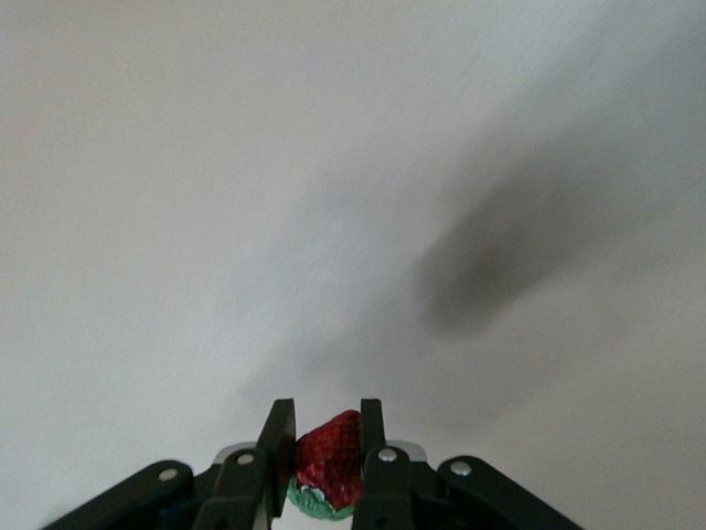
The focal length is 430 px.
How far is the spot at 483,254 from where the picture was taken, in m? 0.191m.
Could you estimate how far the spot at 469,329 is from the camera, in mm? 206mm.
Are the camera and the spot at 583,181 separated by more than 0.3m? No.
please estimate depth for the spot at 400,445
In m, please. 0.140m.
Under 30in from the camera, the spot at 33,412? Yes.
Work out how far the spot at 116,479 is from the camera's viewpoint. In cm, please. 35.5cm.
